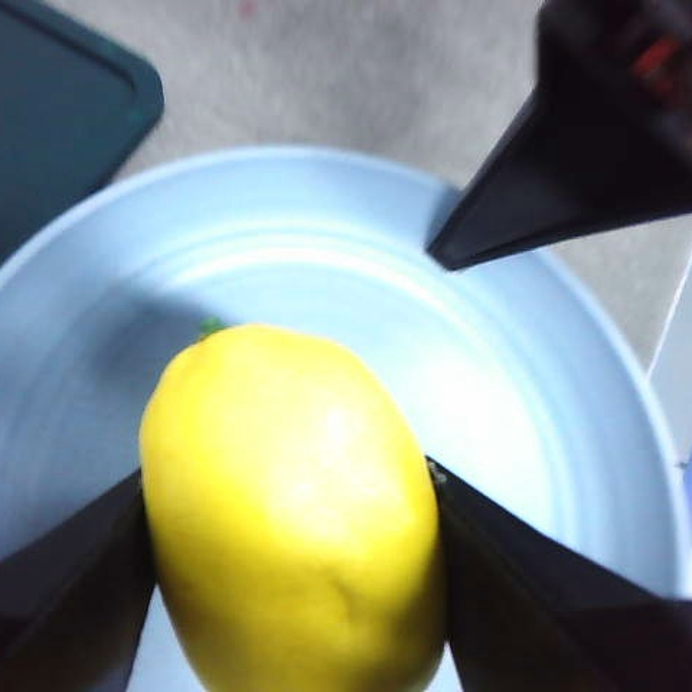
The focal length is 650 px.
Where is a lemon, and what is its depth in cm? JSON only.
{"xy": [291, 511], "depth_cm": 9.5}
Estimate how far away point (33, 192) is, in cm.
28.6
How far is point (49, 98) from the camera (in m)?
0.304
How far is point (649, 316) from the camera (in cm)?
29.6
